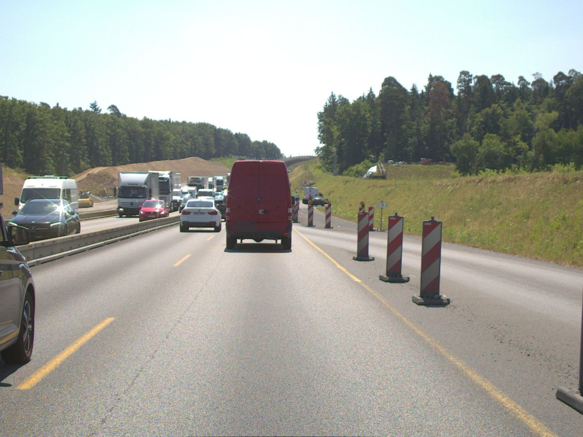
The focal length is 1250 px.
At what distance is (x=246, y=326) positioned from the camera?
14.7m

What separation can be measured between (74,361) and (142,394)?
2152mm

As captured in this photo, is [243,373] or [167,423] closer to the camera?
[167,423]

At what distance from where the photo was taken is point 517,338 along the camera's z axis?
44.6 feet

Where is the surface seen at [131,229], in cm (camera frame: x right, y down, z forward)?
(-568, 38, 4425)

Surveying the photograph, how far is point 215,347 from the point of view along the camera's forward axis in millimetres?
12615

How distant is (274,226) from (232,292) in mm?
16246

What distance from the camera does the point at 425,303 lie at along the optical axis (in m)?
18.0

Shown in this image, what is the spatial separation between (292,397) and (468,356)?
3085mm

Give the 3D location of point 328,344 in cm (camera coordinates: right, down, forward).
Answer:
(38, 130, 1292)

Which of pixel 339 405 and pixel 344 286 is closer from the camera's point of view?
pixel 339 405

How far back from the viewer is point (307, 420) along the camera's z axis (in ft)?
28.1

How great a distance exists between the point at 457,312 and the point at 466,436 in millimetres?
8654

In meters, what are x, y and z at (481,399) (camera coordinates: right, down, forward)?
(1.45, 1.37, 9.56)

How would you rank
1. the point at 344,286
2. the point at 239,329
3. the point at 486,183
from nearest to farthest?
the point at 239,329 < the point at 344,286 < the point at 486,183

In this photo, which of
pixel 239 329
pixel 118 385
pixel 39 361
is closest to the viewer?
pixel 118 385

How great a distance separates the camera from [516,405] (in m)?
9.30

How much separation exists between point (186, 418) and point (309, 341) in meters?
4.73

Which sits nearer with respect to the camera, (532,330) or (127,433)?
(127,433)

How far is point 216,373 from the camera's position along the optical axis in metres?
10.8

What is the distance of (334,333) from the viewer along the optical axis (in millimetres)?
13992

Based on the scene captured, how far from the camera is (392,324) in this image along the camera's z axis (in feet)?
49.1

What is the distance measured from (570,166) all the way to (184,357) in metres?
51.4
